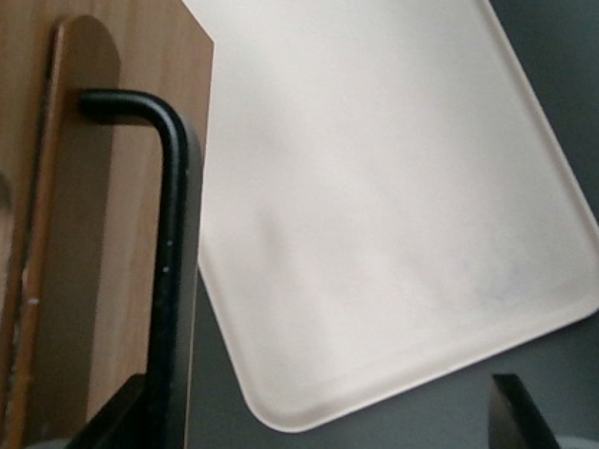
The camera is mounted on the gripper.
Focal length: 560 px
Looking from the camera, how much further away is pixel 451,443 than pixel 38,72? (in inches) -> Around 8.9 in, I think.
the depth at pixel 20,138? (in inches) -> Depth: 5.7 in.
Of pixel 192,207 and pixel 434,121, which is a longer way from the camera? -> pixel 434,121
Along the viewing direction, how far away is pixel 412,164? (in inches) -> The camera is 15.7 in from pixel 412,164.
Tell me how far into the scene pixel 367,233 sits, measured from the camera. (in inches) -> 15.8 in or so.
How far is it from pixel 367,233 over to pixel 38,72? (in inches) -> approx 11.1 in
